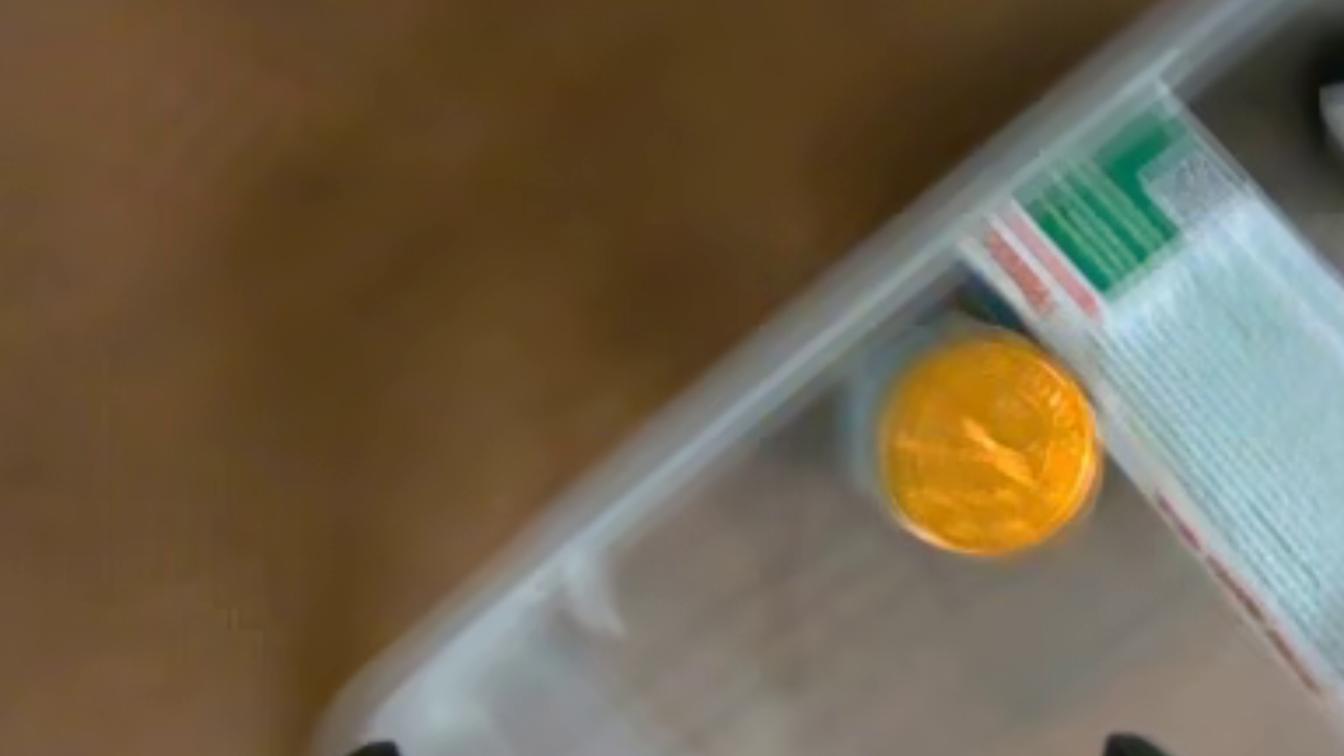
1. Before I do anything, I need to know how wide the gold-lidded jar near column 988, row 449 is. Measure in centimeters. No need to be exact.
approx. 4 cm
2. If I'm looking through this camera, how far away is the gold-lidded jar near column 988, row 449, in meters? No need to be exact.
approx. 0.19 m
